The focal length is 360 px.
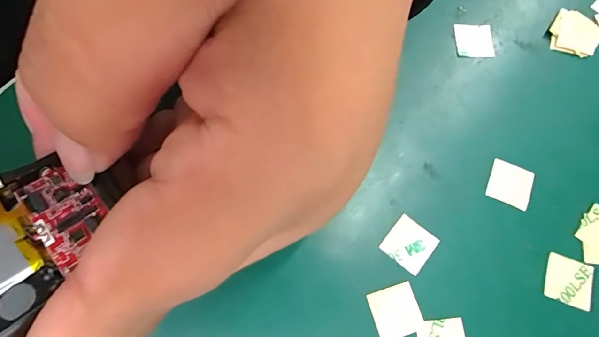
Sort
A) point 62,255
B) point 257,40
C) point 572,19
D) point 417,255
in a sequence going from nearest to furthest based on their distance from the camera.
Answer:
point 257,40, point 62,255, point 417,255, point 572,19

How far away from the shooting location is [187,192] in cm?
6.0

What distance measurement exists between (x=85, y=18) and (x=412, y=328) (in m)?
0.12

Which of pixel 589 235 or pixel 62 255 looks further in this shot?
pixel 589 235

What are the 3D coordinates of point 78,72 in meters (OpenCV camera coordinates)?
(-0.038, -0.016, 0.061)

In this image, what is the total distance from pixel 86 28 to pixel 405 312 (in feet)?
0.38

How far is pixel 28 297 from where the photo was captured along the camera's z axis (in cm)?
7.5

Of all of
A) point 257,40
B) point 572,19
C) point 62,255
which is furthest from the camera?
point 572,19

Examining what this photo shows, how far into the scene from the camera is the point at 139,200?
0.06m

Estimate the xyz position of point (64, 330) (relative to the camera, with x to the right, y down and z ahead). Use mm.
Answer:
(-41, 28, 64)

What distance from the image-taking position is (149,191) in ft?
0.20

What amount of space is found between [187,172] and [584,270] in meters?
0.14

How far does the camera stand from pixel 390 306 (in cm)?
12.0

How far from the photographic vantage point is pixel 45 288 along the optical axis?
76 millimetres

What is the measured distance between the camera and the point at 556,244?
12.8 centimetres

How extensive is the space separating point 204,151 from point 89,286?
3.1 cm

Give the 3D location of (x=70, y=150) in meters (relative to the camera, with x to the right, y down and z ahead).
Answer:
(-0.053, -0.004, 0.083)

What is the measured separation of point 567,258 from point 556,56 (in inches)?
3.29

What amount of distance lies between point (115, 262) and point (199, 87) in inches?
1.29

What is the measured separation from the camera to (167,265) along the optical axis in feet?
0.20

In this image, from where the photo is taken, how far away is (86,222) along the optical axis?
0.09 meters

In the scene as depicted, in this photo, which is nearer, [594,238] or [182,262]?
[182,262]

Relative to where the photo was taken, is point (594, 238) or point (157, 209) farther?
point (594, 238)
